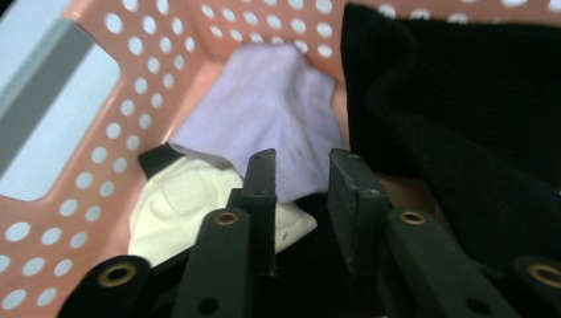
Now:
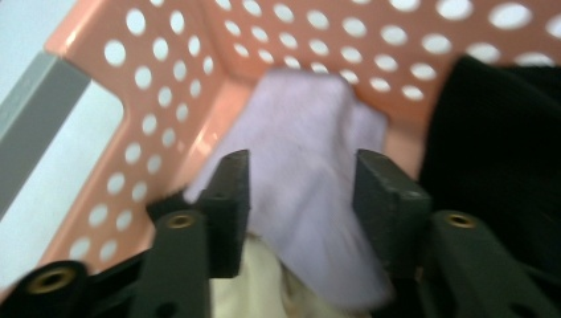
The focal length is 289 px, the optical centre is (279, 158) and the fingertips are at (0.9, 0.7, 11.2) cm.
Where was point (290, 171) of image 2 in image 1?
[252, 113]
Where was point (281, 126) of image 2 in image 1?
[246, 84]
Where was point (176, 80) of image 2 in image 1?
[163, 52]
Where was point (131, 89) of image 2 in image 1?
[126, 54]
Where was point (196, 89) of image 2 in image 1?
[180, 63]
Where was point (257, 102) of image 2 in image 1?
[228, 70]
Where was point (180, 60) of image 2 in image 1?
[166, 36]
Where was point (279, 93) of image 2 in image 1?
[246, 61]
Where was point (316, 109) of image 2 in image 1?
[274, 68]
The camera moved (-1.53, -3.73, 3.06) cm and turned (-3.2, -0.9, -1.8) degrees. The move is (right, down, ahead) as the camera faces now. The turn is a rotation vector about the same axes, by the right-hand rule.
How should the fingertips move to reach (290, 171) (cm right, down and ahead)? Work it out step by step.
Same point in image 1: (252, 113)
Lens distortion: small
Without the rotation = (252, 113) rotated by (3.2, 0.9, 1.8) degrees = (258, 96)
Disparity in y = 96 - 171 = -75 px
Pixels from centre = 96 - 158 = -62 px
Depth = (focal length × move down - pixels from centre × move ahead) / disparity = (289 × (-3.73) - (-62) × 3.06) / (-75) = (-1077.97 - (-189.72)) / (-75) = -888.25 / (-75) = 11.8 cm
Right of the camera = (x - centre x) × depth / focal length = (290 - 279) × 11.8 / 289 = 0.4 cm
Down from the camera = (y - centre y) × depth / focal length = (171 - 158) × 11.8 / 289 = 0.5 cm
Offset = (right, down, depth) - fingertips = (0.4, 0.5, 11.8) - (0.9, 0.7, 11.2) = (-0.5, -0.2, 0.6) cm
Is that point where the fingertips would close? maybe
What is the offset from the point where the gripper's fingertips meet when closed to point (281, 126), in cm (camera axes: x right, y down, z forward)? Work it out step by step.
Same point in image 1: (246, 84)
Lens distortion: small
Without the rotation = (246, 84) rotated by (3.2, 0.9, 1.8) degrees = (253, 66)
Disparity in y = 66 - 126 = -60 px
Pixels from centre = 66 - 158 = -92 px
Depth = (focal length × move down - pixels from centre × move ahead) / disparity = (289 × (-3.73) - (-92) × 3.06) / (-60) = (-1077.97 - (-281.52)) / (-60) = -796.45 / (-60) = 13.3 cm
Right of the camera = (x - centre x) × depth / focal length = (281 - 279) × 13.3 / 289 = 0.1 cm
Down from the camera = (y - centre y) × depth / focal length = (126 - 158) × 13.3 / 289 = -1.5 cm
Offset = (right, down, depth) - fingertips = (0.1, -1.5, 13.3) - (0.9, 0.7, 11.2) = (-0.8, -2.2, 2.1) cm
Is that point where the fingertips would close? no
